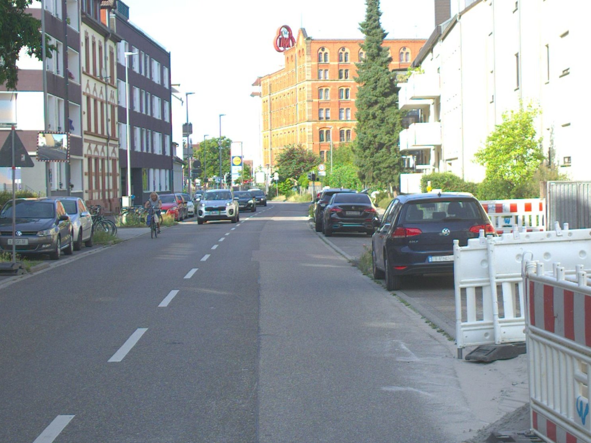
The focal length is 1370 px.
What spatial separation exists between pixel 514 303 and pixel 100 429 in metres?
4.73

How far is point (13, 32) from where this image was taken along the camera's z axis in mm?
47908

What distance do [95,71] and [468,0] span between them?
2107 cm

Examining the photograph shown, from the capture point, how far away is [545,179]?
42.7 metres

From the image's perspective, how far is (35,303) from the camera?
763 inches

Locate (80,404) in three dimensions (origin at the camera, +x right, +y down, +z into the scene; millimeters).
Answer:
(-1556, 1318, 9921)

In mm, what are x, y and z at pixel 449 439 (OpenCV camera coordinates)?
(972, 1360, 8649)

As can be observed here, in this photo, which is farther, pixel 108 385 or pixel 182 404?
pixel 108 385

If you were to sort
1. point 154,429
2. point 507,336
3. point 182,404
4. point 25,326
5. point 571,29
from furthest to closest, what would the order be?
point 571,29
point 25,326
point 507,336
point 182,404
point 154,429

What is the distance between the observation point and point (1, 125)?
63.4 m

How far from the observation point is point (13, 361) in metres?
12.5

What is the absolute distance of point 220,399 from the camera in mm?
10121

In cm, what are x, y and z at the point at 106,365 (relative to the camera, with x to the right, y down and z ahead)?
(-167, 127, 1211)

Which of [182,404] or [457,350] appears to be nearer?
[182,404]

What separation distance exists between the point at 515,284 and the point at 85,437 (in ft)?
16.6

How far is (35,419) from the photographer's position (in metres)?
9.38

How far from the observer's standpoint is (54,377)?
1137 cm

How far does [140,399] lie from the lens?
10189mm

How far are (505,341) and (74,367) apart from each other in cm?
387

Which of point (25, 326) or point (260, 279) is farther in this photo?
point (260, 279)

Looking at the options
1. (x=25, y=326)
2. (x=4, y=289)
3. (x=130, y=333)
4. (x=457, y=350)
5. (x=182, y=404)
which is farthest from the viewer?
(x=4, y=289)

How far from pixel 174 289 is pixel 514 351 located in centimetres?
999

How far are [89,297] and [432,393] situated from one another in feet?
33.6
